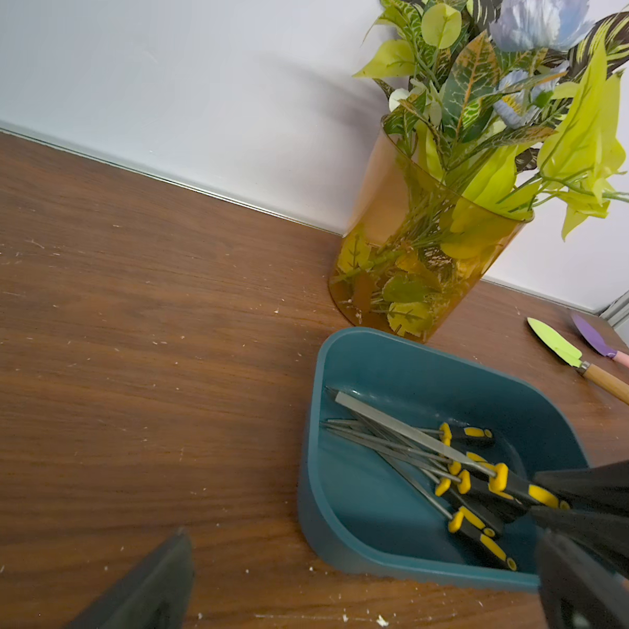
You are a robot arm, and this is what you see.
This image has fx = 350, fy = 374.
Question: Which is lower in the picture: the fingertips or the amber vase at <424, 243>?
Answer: In the picture, the fingertips appear lower than the amber vase at <424, 243>.

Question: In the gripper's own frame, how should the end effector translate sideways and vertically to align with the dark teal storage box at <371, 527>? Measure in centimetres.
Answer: Go 0.8 cm to the right and 13.8 cm down.

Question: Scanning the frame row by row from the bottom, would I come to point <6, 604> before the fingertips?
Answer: Yes.

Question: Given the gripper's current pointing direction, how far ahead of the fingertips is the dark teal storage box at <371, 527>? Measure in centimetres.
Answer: Close to 10.8 cm.

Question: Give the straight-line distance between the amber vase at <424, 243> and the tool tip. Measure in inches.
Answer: The amber vase at <424, 243> is 10.9 in away.

